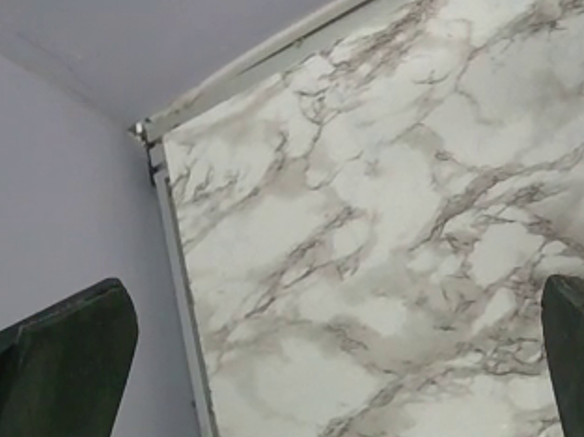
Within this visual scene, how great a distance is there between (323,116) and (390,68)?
73 mm

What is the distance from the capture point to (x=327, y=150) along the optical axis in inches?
24.96

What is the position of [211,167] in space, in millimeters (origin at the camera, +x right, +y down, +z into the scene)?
(-73, -48, 693)

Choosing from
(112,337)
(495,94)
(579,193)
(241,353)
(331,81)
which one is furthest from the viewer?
(331,81)

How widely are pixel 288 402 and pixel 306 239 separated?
0.132 m

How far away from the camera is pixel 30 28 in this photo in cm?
64.3

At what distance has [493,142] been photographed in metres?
0.559

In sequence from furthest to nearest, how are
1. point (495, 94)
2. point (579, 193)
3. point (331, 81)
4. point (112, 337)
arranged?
point (331, 81) → point (495, 94) → point (579, 193) → point (112, 337)

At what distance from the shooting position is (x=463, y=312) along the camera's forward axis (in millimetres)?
530

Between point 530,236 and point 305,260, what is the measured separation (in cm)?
18.7

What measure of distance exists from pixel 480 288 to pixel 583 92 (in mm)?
169

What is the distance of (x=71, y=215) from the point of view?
63.8 centimetres

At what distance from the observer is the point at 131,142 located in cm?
77.4

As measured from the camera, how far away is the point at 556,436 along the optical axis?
47.2cm

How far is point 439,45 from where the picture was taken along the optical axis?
2.008 ft

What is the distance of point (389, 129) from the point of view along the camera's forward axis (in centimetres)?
61.0

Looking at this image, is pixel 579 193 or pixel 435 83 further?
pixel 435 83

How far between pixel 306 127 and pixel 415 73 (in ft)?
0.352

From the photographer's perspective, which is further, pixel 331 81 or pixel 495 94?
pixel 331 81

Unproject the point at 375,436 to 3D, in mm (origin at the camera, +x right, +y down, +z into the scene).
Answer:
(62, 159, 534)

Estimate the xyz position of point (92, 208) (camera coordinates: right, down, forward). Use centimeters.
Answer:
(-17.4, -0.9, 66.9)

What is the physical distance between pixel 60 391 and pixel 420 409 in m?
0.439

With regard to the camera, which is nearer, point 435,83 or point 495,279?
point 495,279
